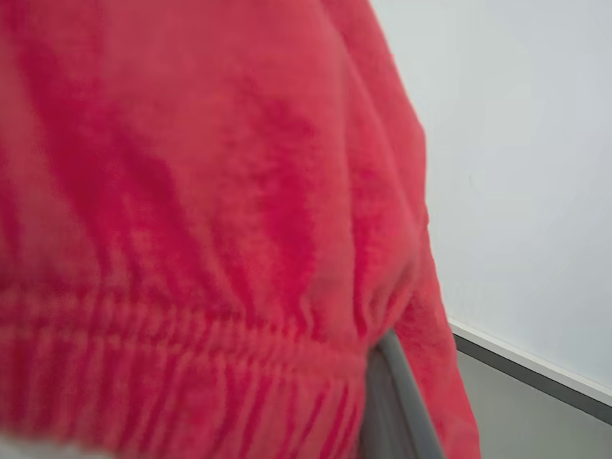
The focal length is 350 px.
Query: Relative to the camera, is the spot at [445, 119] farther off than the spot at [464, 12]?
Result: yep
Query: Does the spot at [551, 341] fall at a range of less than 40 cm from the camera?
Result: nope
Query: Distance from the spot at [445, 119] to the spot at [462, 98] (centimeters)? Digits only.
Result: 4.4
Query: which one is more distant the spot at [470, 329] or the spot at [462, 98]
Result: spot at [470, 329]
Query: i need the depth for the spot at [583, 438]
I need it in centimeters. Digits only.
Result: 49.1
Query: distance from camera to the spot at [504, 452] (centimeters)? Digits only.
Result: 49.7
